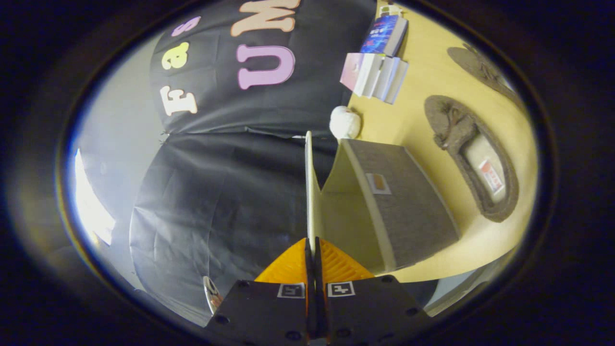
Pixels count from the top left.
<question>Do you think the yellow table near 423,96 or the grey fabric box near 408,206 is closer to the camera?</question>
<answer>The grey fabric box</answer>
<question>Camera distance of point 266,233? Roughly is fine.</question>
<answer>62 cm</answer>
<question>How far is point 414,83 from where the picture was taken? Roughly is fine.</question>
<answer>25 cm</answer>
